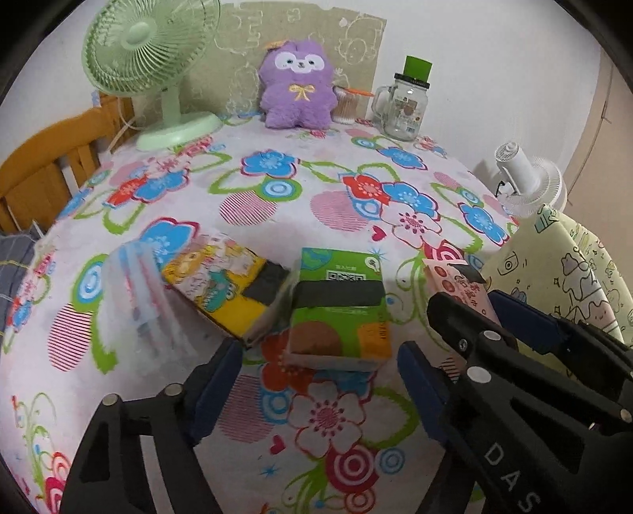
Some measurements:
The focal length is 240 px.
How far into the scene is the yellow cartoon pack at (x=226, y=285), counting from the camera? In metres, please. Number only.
0.130
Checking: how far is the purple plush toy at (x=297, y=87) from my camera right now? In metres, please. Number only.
0.325
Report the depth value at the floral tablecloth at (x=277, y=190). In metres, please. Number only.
0.238
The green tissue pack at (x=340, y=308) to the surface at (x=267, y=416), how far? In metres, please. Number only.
0.071
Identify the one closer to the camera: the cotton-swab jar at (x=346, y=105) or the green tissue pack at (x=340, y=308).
green tissue pack
